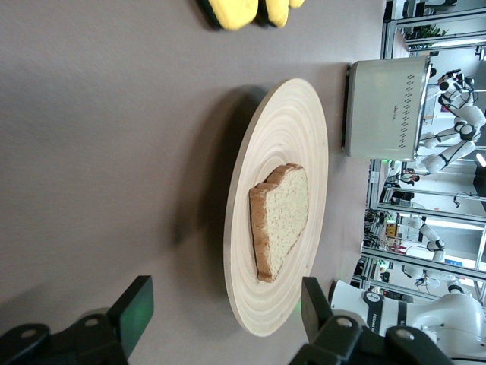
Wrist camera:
the plate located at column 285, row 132 left-right relation to gripper: Right.
end effector advance needed to reach the plate: 8.0 inches.
the plate offset above or below gripper aim (wrist camera): Up by 4.3 inches.
